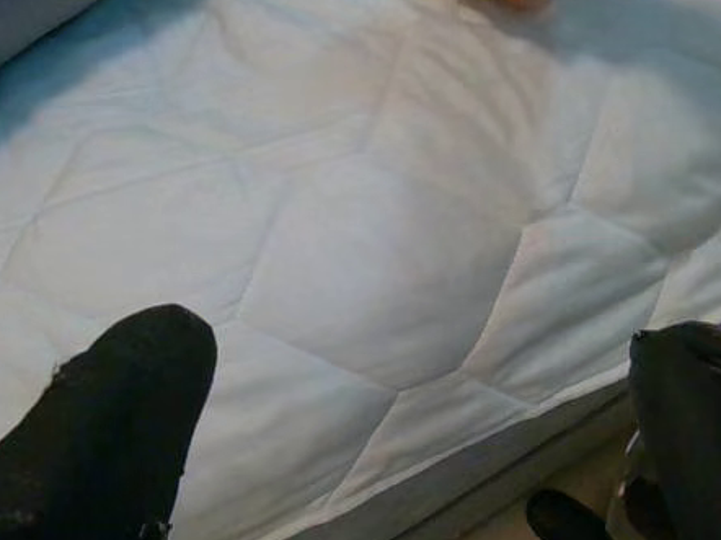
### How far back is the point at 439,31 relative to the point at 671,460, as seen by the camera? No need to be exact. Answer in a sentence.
The point at 439,31 is farther from the camera than the point at 671,460 by 0.29 m.

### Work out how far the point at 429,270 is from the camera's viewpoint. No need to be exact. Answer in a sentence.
The z-distance from the camera to the point at 429,270 is 0.32 m.

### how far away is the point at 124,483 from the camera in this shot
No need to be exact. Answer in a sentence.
The point at 124,483 lies at roughly 0.07 m from the camera.

